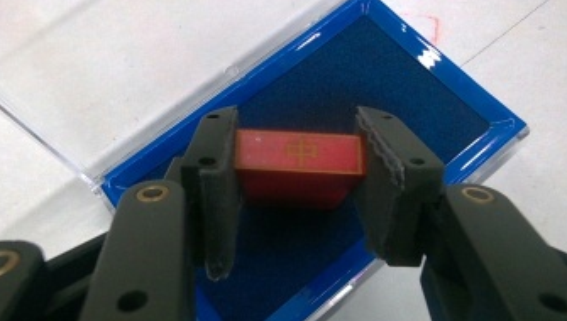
**Question:** How far does the surface at (102, 53) lie from the point of view of this shot?
**Answer:** The surface at (102, 53) appears at a camera distance of 17.1 centimetres.

**Question:** Please tell me the depth of the red block @ (298, 168) as seen from the camera.
**Answer:** Measured from the camera, the red block @ (298, 168) is 9.9 centimetres away.

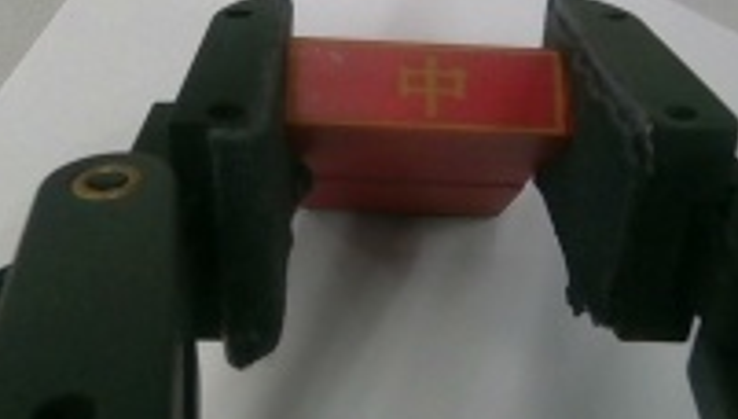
**Question:** How far does the red block @ (424, 104) lie from the point of view of this shot?
**Answer:** The red block @ (424, 104) appears at a camera distance of 9.7 centimetres.

**Question:** Please tell me the depth of the surface at (475, 112) as seen from the camera.
**Answer:** Measured from the camera, the surface at (475, 112) is 9.7 centimetres away.

